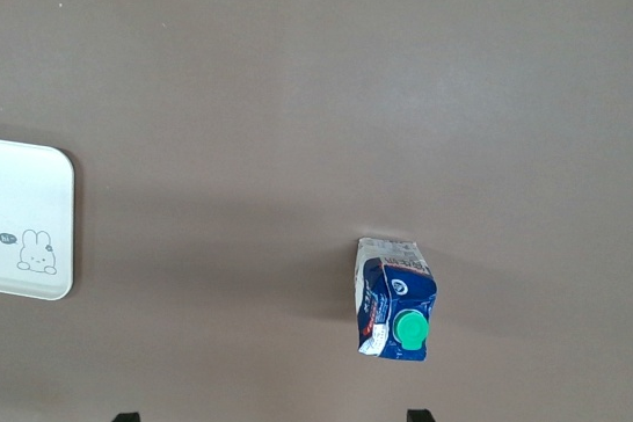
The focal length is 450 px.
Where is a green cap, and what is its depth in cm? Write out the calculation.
Position in the image: (410, 325)
Edges: (410, 310), (410, 349)
Apparent size = 349 - 310 = 39 px
Real size ≈ 3.7 cm
Distance = focal length × real size / apparent size = 450 × 3.7 / 39 = 42.7 cm
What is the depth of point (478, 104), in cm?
54.2
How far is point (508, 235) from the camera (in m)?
0.577
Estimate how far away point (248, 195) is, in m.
0.595
